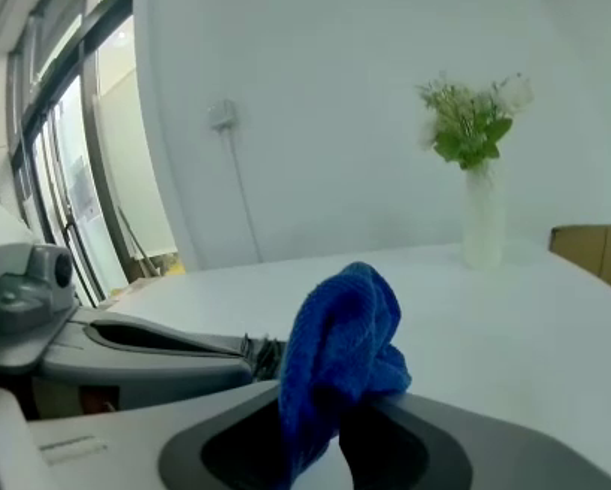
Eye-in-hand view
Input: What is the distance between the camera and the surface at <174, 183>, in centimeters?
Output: About 83.6 cm.
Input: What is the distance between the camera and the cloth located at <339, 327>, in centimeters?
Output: About 7.4 cm.
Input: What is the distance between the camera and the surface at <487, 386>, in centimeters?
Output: About 14.6 cm.
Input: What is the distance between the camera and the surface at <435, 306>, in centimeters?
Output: About 27.7 cm.
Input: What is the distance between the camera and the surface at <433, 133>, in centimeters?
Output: About 28.8 cm.
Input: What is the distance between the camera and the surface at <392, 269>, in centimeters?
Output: About 43.1 cm.
